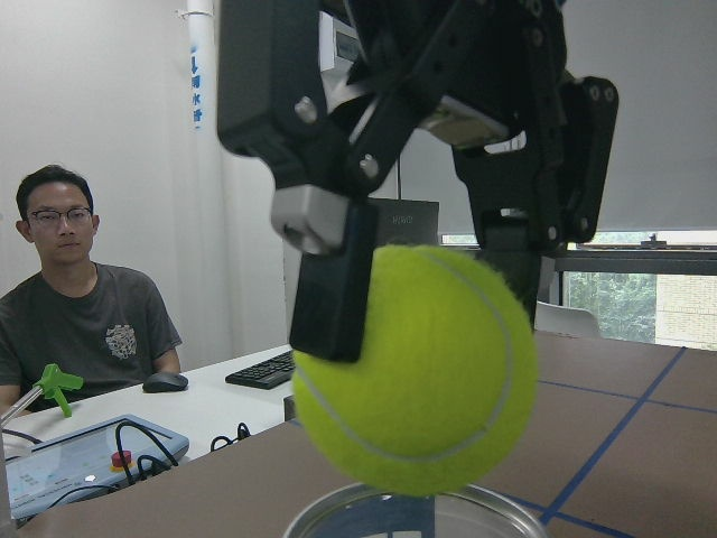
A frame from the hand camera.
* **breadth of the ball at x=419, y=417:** 6.8 centimeters
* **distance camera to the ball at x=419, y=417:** 12.4 centimeters
